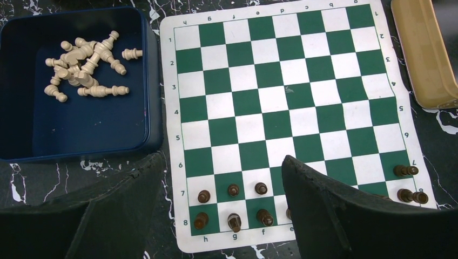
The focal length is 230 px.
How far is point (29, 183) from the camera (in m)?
0.313
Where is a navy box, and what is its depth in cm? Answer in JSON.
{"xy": [81, 135], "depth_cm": 32.1}
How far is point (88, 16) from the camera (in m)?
0.306
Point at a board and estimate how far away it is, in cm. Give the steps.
Location: (281, 91)
Endpoints: (168, 136), (409, 106)
Apparent size = sqrt((409 - 168)^2 + (136 - 106)^2) = 243 px
True size: about 33.2 cm
Distance from the camera = focal length * true size / apparent size = 230 * 33.2 / 243 = 31.4 cm
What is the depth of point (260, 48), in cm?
33.8
